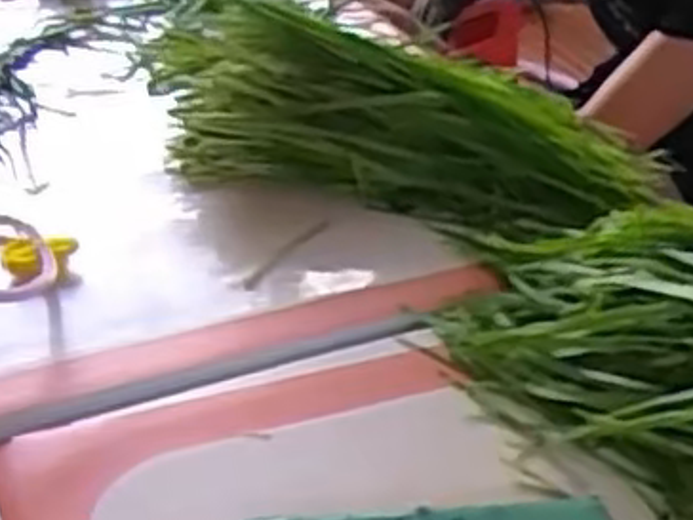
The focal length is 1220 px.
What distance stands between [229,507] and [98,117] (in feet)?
1.42

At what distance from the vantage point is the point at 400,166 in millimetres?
798

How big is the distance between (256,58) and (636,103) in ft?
1.67

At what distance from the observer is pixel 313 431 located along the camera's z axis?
60.3 centimetres

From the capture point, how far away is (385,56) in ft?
2.67

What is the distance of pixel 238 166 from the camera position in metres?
0.81

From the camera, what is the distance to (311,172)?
2.589 feet

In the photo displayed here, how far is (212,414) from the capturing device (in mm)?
612

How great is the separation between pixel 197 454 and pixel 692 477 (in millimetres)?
233

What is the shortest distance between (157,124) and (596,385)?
0.42 metres

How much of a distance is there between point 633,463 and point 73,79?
0.55 metres

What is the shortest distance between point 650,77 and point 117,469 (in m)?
0.76

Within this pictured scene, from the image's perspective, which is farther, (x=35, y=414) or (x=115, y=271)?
(x=115, y=271)

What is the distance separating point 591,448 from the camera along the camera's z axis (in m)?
0.60

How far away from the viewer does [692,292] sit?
23.04 inches

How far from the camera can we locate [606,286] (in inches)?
24.53

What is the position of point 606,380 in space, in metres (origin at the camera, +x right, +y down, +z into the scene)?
(0.129, 0.060, 0.606)

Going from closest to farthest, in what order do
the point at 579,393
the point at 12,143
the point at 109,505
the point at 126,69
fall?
the point at 109,505, the point at 579,393, the point at 12,143, the point at 126,69

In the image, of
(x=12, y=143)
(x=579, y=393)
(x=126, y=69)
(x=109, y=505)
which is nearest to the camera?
(x=109, y=505)

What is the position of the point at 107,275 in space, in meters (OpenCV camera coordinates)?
(-0.167, 0.011, 0.847)

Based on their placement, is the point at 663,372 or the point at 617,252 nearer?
the point at 663,372

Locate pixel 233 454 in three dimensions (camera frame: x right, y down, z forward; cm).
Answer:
(-5.5, 9.4, 58.5)

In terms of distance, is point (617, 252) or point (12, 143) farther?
point (12, 143)
